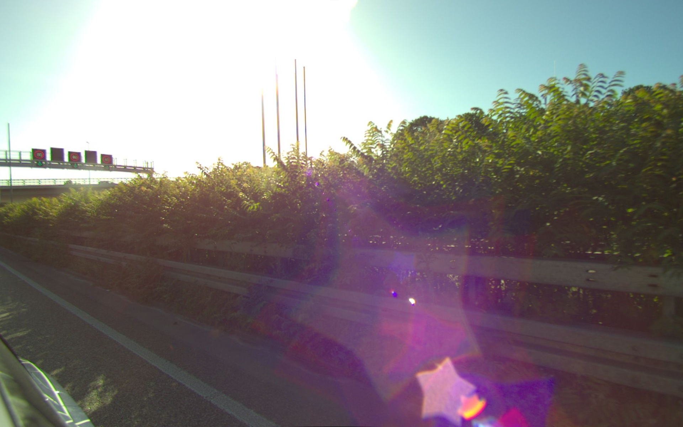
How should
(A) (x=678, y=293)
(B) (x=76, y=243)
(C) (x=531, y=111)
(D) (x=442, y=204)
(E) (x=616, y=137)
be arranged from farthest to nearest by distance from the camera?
(B) (x=76, y=243) → (C) (x=531, y=111) → (D) (x=442, y=204) → (E) (x=616, y=137) → (A) (x=678, y=293)

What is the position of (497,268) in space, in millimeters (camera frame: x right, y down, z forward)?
(1293, 439, 2847)

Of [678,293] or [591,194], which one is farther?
[591,194]

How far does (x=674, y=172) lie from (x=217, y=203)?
19.8 ft

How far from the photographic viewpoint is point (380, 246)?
3859 mm

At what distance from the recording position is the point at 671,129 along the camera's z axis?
7.81 ft

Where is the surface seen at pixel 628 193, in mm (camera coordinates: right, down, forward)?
(2047, -126, 2484)

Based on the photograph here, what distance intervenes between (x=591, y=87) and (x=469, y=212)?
58.2 inches

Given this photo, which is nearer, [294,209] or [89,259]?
[294,209]

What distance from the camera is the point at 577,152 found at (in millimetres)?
2693

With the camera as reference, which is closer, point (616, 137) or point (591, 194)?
point (591, 194)

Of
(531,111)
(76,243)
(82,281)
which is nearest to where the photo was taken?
(531,111)

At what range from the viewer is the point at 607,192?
2570 mm

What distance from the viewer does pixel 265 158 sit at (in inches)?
2617

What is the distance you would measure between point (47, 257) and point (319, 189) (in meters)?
12.3

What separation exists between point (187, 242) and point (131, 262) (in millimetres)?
2372

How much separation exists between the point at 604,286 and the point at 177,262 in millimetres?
7760

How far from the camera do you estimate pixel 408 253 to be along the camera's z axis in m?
3.38

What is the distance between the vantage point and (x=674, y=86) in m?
3.31

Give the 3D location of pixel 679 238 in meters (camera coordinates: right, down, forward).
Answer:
(2.14, 0.16, 2.21)

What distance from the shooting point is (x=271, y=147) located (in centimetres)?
442

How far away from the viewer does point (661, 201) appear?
2320 mm

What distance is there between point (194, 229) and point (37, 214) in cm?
1187
